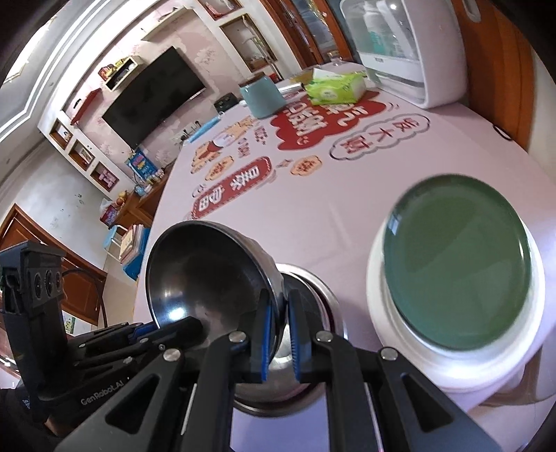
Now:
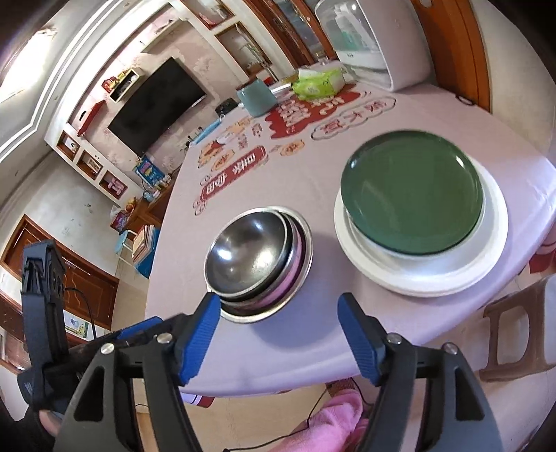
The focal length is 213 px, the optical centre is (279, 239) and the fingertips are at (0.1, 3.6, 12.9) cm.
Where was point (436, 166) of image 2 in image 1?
[491, 234]
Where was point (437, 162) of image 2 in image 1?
[492, 229]
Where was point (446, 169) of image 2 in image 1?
[501, 239]
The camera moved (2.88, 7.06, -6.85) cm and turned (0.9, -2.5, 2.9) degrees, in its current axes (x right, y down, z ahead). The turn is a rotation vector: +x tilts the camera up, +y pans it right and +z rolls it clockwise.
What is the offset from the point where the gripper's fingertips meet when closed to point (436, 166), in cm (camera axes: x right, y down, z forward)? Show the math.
In image 1: (491, 234)
Lens distortion: too large to triangulate
Estimated depth ≈ 18.6 cm
Right of the camera ≈ 18.2 cm
Down from the camera ≈ -8.5 cm
From the fingertips = (right, down, depth) - fingertips = (18.2, -8.5, 18.6) - (0.1, 3.6, 12.9) = (18.1, -12.1, 5.7) cm
Is that point where the fingertips would close? no
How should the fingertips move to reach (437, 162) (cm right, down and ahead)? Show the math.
In image 1: (492, 229)
Lens distortion: too large to triangulate
Estimated depth ≈ 18.7 cm
Right of the camera ≈ 18.6 cm
Down from the camera ≈ -9.0 cm
From the fingertips = (right, down, depth) - fingertips = (18.6, -9.0, 18.7) - (0.1, 3.6, 12.9) = (18.5, -12.6, 5.8) cm
Is that point where the fingertips would close? no
